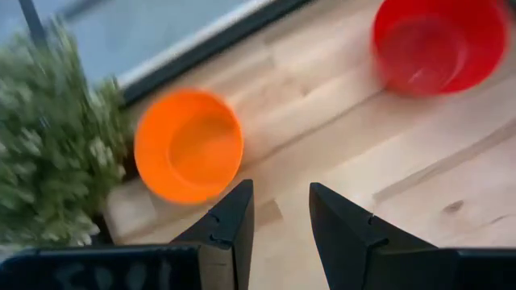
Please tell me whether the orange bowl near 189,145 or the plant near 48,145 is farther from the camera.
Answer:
The orange bowl
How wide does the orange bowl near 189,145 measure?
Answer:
Roughly 12.6 cm
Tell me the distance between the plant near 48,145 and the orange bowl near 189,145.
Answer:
Roughly 16.0 cm
